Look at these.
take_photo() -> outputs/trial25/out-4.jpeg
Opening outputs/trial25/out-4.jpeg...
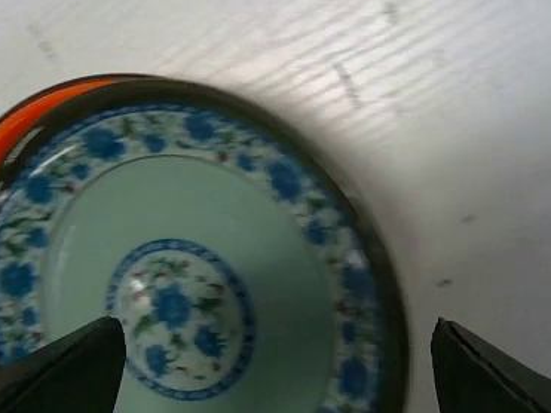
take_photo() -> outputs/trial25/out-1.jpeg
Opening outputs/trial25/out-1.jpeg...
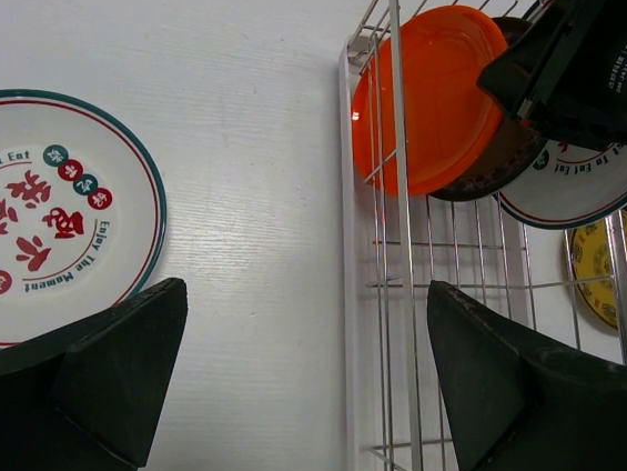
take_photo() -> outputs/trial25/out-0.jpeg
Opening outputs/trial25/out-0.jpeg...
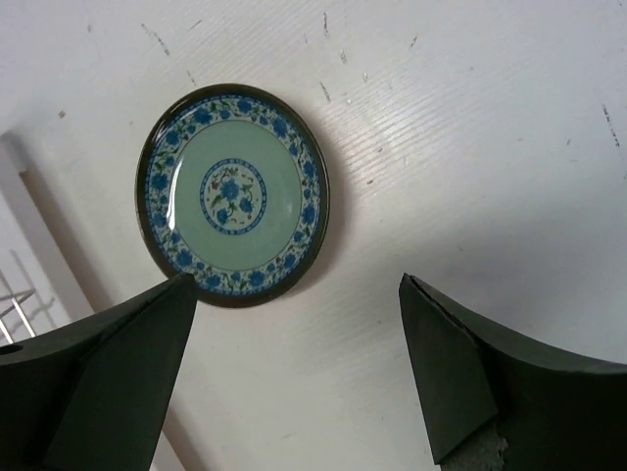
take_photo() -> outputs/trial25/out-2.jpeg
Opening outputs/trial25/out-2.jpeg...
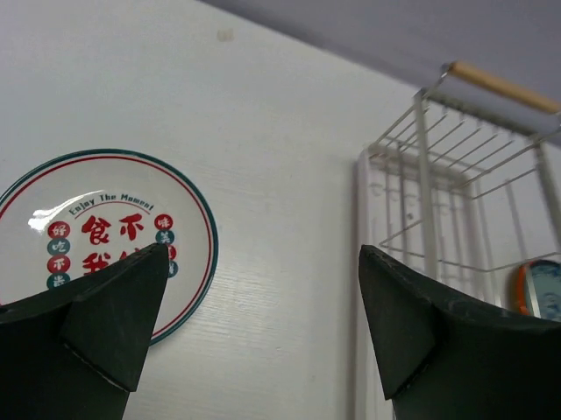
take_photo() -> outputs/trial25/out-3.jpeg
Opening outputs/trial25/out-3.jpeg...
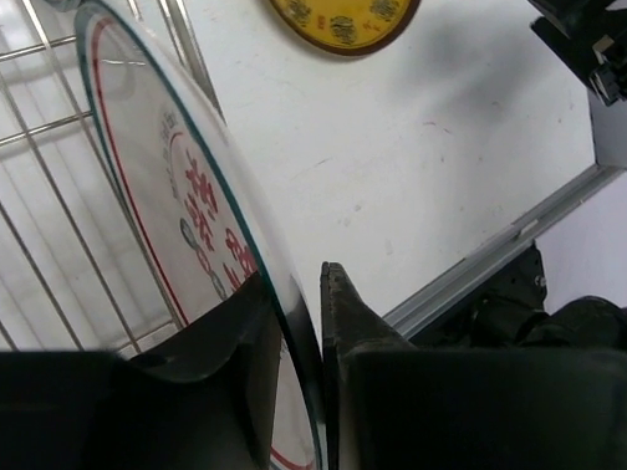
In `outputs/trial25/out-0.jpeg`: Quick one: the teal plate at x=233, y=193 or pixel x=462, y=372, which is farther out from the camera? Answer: The teal plate at x=233, y=193
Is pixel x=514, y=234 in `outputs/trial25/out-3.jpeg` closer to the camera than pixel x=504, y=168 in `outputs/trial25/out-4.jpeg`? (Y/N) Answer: N
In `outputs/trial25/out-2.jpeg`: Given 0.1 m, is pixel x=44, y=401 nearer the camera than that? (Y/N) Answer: Y
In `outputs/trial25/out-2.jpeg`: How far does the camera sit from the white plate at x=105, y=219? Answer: 0.340 m
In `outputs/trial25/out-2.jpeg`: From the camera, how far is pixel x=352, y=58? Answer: 0.578 m
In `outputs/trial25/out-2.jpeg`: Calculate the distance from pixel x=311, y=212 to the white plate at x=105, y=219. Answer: 0.234 m
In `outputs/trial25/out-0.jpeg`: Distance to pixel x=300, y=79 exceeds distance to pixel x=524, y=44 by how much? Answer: 0.039 m
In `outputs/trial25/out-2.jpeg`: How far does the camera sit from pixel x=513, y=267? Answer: 0.511 m
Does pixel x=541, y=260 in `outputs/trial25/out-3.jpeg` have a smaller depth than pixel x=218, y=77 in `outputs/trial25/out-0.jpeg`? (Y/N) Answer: N
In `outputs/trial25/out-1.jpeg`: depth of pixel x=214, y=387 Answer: 0.355 m
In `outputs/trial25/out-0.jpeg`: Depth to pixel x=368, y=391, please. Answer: 0.282 m
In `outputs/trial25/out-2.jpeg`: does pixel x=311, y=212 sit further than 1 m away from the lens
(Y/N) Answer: N
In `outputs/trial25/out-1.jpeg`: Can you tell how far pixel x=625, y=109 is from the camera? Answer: 0.197 m
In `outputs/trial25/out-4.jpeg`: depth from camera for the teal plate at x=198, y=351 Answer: 0.188 m
